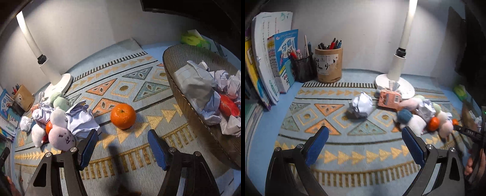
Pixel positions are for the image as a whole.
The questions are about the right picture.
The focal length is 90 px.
1. Any idea how wide the crumpled white paper ball @ (360,107) is (inches)?
2.7 in.
2. The crumpled white paper ball @ (360,107) is how far from the camera (inches)?
7.6 in.
3. Which one is deeper in the image, the white lamp @ (397,71) or the patterned mat @ (338,154)?
The white lamp.
4. What's the z-distance of the pink box @ (389,101) from the camera (inches)?
9.5 in.
